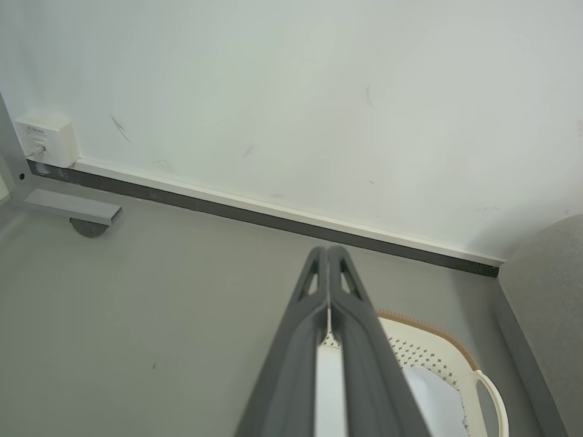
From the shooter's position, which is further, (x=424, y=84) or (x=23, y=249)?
(x=23, y=249)

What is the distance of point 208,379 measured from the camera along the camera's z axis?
0.488 meters

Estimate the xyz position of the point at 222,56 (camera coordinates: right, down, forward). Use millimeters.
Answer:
(-121, -290, 553)

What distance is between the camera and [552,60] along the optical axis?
47.4cm

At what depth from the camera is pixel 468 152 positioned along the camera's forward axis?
59.8cm

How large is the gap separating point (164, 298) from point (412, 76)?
24.50 inches

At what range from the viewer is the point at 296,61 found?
0.541 metres

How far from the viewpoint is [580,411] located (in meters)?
0.388

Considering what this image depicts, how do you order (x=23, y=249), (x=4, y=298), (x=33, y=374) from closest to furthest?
(x=33, y=374) → (x=4, y=298) → (x=23, y=249)

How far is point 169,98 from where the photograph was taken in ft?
2.011

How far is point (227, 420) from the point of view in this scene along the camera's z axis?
1.469 feet

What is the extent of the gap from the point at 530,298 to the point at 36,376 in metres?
0.873

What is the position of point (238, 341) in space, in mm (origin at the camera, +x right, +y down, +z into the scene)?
(-96, 226, 546)

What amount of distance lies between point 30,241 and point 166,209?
0.266m

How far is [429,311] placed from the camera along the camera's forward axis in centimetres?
67.2

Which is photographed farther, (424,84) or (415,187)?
(415,187)

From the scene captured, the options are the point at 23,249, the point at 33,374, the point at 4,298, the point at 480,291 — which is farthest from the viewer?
the point at 480,291

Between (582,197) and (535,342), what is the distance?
1.255 ft

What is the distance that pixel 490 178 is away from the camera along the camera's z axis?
626 millimetres

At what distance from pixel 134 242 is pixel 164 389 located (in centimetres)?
32.7

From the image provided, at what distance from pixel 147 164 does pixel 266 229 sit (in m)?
0.314

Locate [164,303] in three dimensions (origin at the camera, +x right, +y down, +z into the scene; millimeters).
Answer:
(-239, 161, 578)
